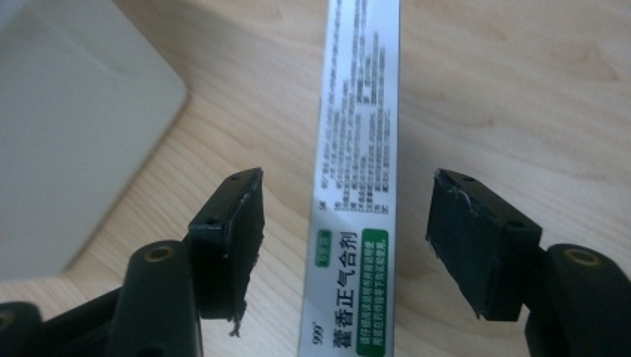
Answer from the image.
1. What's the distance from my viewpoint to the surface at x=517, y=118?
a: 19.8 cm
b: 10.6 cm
a
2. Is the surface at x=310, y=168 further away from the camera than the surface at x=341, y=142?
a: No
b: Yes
b
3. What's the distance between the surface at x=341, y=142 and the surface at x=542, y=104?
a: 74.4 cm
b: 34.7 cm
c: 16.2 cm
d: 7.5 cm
c
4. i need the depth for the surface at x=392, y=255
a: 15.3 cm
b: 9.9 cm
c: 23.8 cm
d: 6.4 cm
b
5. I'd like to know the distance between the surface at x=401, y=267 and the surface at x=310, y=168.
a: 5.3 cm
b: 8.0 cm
b
